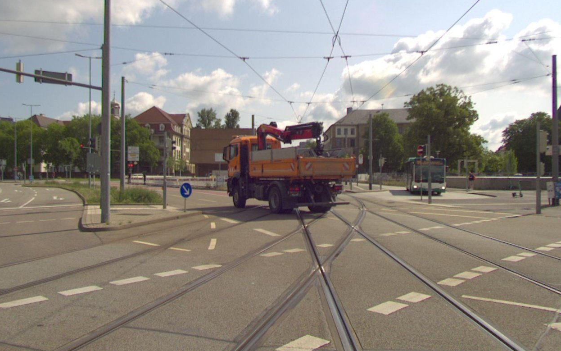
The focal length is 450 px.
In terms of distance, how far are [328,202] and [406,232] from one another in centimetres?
554

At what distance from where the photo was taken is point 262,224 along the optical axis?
1400 cm

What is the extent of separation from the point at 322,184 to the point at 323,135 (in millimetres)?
1754

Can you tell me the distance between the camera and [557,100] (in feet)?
80.8

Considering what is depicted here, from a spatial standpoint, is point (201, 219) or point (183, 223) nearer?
point (183, 223)

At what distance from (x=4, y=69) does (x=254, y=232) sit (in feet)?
43.7

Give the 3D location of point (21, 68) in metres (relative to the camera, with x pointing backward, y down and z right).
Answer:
(-18.18, -4.40, -10.93)

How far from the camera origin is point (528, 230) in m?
13.4

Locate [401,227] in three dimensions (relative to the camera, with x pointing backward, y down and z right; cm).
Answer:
(-1368, 149, 359)

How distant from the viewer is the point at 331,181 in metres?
17.0

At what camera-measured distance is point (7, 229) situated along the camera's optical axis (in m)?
12.7

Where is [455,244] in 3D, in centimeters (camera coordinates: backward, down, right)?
(-1029, 148, 386)

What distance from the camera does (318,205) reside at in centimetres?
1618

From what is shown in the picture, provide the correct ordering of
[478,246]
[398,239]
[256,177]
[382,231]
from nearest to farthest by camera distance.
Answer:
[478,246]
[398,239]
[382,231]
[256,177]

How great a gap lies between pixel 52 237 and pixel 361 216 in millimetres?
11261

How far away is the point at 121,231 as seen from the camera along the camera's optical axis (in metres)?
11.6

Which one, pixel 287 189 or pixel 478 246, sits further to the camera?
pixel 287 189

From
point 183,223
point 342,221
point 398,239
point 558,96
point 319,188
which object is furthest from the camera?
point 558,96

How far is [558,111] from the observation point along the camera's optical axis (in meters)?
24.6

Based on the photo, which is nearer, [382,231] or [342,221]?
[382,231]

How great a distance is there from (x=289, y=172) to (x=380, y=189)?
31.0 metres

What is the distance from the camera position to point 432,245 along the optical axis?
990 cm

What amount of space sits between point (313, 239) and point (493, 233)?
5446 mm
